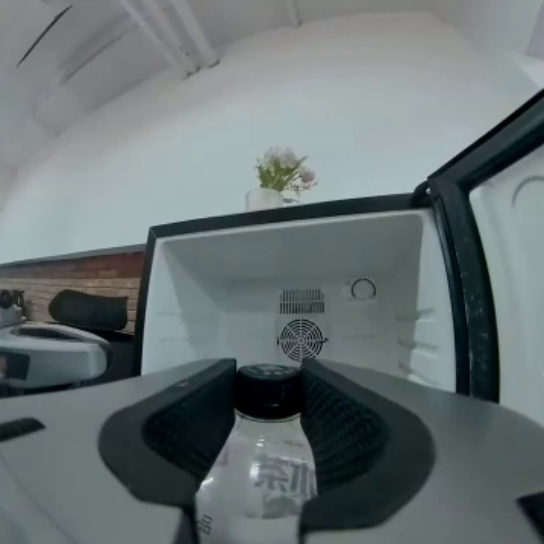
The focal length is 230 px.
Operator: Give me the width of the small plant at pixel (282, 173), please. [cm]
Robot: 13.3 cm
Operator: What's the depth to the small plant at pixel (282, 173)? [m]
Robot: 0.547 m
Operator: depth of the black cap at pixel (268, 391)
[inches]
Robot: 3.7 in
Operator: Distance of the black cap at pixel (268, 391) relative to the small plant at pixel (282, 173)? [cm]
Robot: 51.7 cm
